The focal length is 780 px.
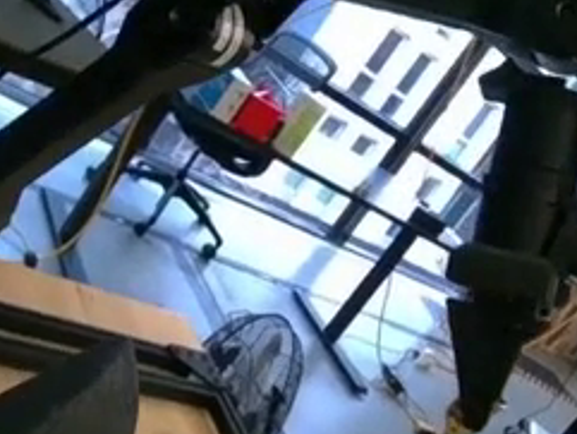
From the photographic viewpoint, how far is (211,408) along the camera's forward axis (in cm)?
87.7

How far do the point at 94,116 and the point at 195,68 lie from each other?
87mm

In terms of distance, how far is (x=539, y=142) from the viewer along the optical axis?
44.9 centimetres

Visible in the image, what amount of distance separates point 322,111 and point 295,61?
1268 millimetres

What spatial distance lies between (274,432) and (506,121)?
6.190 feet

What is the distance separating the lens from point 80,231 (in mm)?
2885

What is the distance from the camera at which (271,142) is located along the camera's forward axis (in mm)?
2547

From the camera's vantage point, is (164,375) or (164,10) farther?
(164,375)

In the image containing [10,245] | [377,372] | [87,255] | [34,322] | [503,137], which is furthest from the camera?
[377,372]

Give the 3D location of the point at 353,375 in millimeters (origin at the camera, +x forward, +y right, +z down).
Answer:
(3451, 296, 709)

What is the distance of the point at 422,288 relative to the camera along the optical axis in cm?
517.3

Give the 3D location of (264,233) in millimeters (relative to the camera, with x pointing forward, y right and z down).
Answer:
(4339, -123, 95)

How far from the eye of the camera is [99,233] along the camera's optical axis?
3.136m

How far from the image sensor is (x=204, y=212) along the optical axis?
373.9cm

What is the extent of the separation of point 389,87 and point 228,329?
3.004 meters

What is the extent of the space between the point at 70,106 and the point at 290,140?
6.684ft

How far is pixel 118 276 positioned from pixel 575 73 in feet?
8.618

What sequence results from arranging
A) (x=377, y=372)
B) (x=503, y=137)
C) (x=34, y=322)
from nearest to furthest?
(x=503, y=137), (x=34, y=322), (x=377, y=372)

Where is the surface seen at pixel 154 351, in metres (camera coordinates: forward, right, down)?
(0.883, -0.149, 0.151)

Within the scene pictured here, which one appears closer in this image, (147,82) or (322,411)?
(147,82)

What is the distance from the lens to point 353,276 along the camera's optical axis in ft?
15.182

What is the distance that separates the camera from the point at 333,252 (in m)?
4.800

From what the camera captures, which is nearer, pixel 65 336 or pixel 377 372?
pixel 65 336
